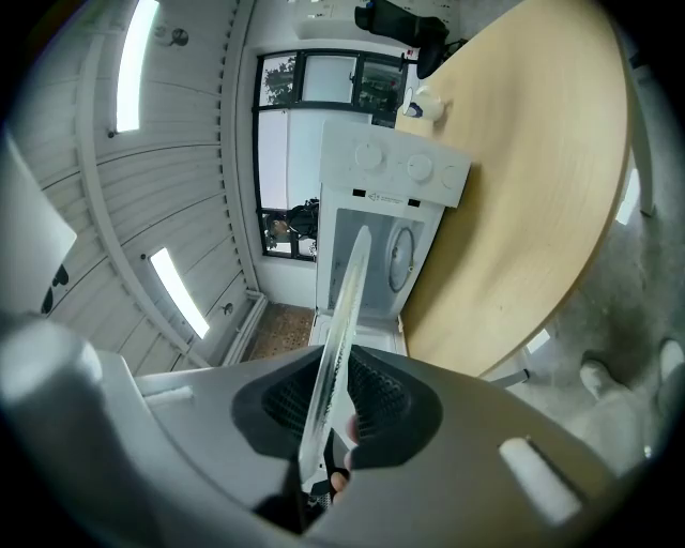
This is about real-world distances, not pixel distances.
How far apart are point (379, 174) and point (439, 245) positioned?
0.608ft

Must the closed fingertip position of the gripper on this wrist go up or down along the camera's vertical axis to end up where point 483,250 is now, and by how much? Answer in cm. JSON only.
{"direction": "up", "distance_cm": 8.1}

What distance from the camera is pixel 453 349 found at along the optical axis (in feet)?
0.713

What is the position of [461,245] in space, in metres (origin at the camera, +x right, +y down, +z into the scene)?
(0.194, -0.042, 0.224)

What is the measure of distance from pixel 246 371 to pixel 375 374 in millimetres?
64

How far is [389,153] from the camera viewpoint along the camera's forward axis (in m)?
0.188

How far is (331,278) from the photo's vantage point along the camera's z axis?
371 millimetres

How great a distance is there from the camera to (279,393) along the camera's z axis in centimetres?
6.1

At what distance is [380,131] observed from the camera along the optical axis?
0.562 ft

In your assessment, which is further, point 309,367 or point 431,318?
point 431,318

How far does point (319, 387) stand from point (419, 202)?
0.985 ft

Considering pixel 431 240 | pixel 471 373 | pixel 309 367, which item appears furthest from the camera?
pixel 431 240

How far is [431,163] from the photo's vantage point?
7.44 inches

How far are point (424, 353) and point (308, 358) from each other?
31.9 cm

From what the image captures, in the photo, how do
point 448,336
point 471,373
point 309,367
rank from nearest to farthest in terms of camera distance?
point 309,367 → point 471,373 → point 448,336

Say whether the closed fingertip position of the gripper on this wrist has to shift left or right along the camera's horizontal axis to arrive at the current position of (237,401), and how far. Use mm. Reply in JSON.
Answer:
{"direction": "left", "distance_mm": 32}

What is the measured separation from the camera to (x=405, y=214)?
0.898 ft

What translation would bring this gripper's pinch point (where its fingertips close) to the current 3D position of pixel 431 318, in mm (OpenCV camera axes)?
(192, 43, 193)

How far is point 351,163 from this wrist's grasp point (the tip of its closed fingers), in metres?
0.227

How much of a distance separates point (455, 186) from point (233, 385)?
0.326 m

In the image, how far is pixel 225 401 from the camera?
0.042 meters

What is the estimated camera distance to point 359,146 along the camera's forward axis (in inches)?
7.29

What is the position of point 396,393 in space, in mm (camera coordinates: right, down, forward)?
(26, 57, 63)

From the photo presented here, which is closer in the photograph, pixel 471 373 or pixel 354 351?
pixel 354 351

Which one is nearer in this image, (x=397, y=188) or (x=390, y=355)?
(x=390, y=355)

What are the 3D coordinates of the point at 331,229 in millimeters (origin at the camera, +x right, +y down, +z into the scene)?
(-21, -81, 303)

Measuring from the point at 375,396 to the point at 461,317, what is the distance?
21.4 cm
